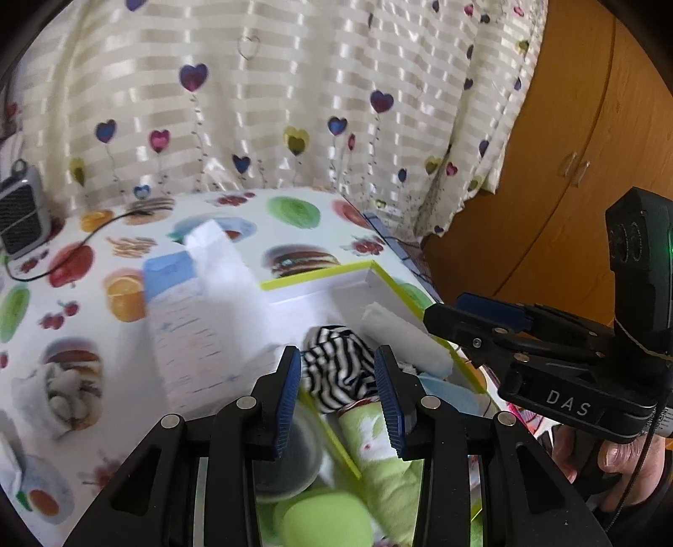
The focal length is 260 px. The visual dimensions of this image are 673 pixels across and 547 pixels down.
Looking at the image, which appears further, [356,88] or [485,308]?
[356,88]

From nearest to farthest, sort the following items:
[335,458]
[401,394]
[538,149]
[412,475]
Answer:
[401,394] < [412,475] < [335,458] < [538,149]

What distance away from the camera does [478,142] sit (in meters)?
0.645

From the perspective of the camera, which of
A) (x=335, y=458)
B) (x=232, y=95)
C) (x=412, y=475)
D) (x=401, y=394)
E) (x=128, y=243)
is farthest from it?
(x=232, y=95)

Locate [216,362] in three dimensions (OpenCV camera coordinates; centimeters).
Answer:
(-7.0, 4.5, 13.7)

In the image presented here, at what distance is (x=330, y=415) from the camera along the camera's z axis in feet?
0.621

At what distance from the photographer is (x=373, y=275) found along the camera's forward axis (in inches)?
12.46

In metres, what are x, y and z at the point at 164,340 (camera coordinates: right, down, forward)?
(-0.111, 0.035, 0.139)

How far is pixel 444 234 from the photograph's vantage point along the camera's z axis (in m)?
0.990

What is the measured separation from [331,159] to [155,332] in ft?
1.827

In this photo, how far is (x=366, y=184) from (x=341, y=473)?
73.1 centimetres

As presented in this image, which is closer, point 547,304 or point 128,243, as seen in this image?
point 128,243

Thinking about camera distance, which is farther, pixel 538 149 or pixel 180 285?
pixel 538 149

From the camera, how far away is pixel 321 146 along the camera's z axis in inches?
21.42

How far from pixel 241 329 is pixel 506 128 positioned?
0.959 metres

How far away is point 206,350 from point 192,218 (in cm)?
27.8

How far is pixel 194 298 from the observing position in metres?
0.159

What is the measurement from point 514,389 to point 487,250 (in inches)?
36.30

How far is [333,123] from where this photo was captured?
488 millimetres

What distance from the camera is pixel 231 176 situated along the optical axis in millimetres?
517

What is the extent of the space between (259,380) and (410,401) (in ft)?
0.183

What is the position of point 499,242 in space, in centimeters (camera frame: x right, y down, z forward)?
(58.8, -15.5, 79.3)

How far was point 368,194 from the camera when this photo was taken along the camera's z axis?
0.762 m
